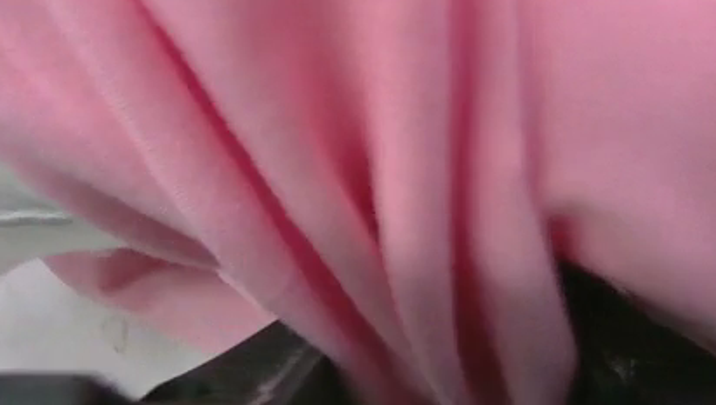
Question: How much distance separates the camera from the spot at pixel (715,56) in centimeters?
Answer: 7.6

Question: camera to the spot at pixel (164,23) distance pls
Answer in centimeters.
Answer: 8.2

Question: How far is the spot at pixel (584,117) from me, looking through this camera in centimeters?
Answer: 7.9

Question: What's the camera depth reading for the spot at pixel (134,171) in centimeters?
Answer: 9.4

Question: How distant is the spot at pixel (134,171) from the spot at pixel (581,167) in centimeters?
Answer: 5.2

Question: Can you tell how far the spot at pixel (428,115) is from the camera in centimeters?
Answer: 7.8

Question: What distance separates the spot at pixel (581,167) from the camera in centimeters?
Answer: 8.0

